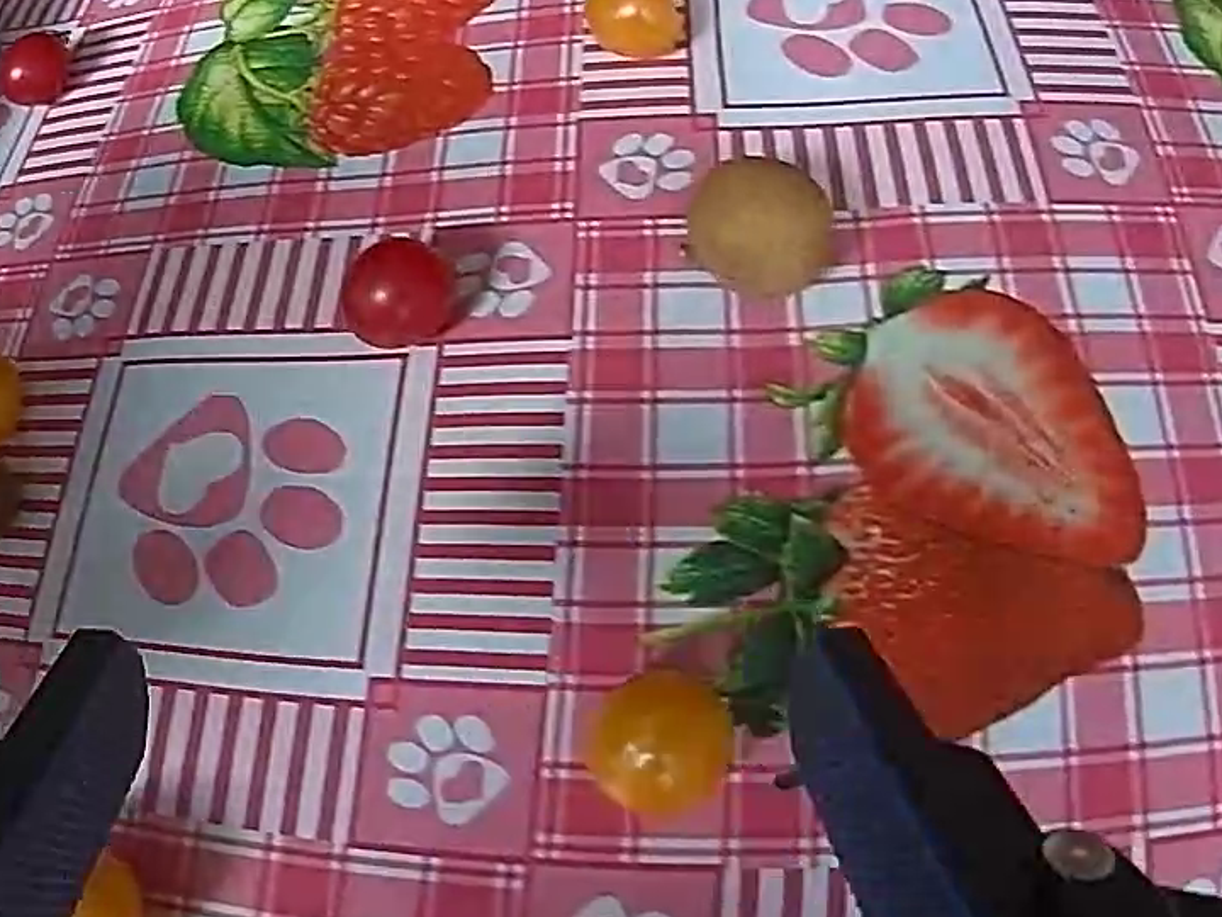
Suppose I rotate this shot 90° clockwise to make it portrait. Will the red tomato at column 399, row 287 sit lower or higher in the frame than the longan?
higher
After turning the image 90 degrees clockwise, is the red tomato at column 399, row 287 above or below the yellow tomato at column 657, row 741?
above
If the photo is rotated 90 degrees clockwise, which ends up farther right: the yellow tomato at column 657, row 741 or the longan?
the longan
